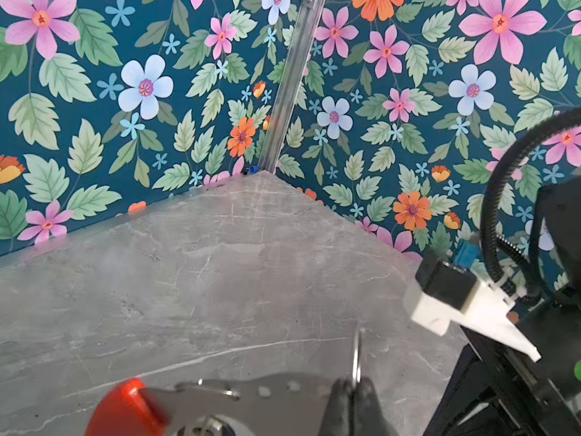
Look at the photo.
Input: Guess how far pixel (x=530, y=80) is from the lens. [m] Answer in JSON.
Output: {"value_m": 0.575}
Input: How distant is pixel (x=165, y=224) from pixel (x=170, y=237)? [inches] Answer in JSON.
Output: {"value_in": 1.2}
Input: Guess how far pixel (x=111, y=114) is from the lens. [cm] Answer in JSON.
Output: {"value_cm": 53.1}
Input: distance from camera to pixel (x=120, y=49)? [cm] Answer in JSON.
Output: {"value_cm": 49.4}
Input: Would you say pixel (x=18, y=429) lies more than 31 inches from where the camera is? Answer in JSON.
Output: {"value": false}
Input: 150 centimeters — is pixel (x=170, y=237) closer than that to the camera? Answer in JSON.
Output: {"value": true}
